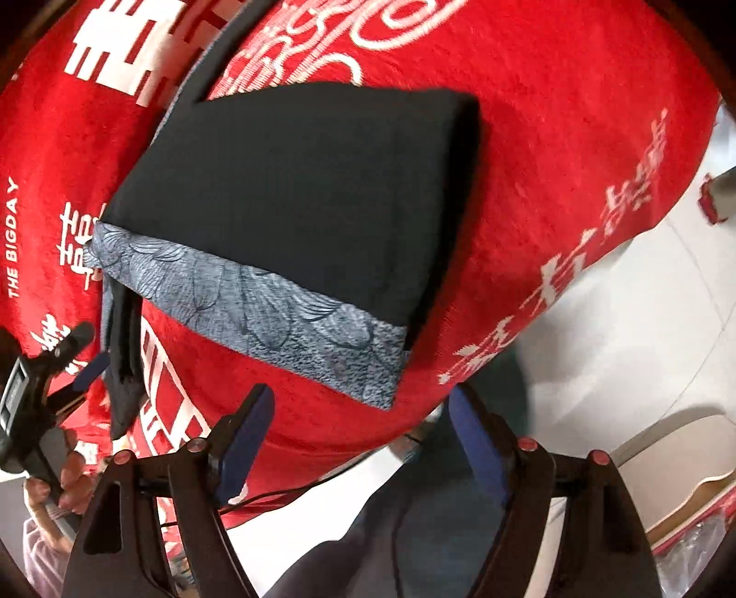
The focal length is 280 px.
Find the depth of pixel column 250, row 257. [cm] 12.0
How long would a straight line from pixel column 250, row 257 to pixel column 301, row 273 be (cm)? 2.8
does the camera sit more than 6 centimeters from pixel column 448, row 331 yes
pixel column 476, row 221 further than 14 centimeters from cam no
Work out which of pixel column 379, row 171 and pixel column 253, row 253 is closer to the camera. pixel column 379, row 171
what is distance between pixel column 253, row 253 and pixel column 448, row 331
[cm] 9.0
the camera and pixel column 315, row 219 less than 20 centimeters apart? yes
